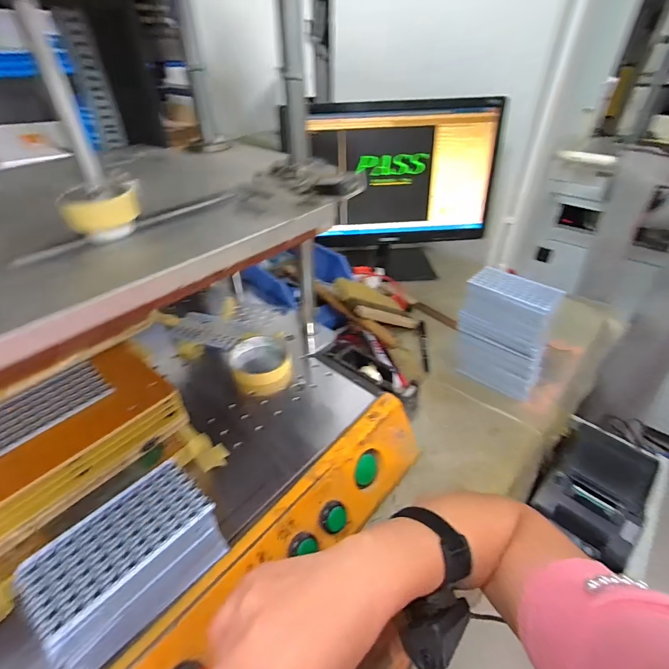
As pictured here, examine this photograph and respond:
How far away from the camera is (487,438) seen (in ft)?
1.676

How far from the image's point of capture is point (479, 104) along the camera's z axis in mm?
682

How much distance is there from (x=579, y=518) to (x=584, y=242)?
2.443 ft

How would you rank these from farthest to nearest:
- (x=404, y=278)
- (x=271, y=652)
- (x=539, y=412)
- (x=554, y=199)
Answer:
(x=554, y=199) → (x=404, y=278) → (x=539, y=412) → (x=271, y=652)

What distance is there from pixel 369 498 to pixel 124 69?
659mm

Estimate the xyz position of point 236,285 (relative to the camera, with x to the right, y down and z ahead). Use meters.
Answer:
(-0.176, -0.087, 0.665)

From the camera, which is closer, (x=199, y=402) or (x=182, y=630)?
(x=182, y=630)

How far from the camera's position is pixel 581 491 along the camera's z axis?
0.587 m

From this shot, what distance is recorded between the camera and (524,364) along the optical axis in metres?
0.527

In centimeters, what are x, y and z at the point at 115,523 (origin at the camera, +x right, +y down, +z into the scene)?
(-16.5, 14.2, 28.0)

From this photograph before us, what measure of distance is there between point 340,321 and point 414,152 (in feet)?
1.251

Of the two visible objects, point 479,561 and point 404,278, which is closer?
point 479,561

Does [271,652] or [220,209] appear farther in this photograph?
[220,209]

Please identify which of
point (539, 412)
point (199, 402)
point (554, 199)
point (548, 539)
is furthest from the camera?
point (554, 199)

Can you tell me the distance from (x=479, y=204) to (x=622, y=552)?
640 mm

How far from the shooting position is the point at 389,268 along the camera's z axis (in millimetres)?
884

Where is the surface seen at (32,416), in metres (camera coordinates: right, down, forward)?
(-0.275, 0.075, 0.339)

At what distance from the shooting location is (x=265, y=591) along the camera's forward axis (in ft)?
0.695

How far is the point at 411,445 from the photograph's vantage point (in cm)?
47.5

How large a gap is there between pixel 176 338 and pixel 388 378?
12.69 inches

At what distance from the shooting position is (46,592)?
245 mm

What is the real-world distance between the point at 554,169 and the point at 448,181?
611mm

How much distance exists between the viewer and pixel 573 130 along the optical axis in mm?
1064
